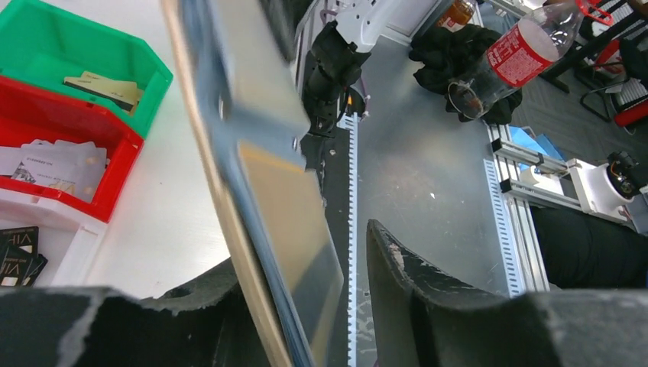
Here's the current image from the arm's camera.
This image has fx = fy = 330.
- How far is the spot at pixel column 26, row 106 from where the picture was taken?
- 38.0 centimeters
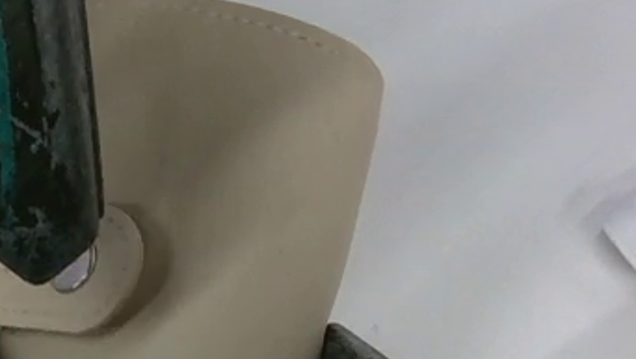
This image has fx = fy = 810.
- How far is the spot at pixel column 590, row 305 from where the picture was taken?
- 34.5 centimeters
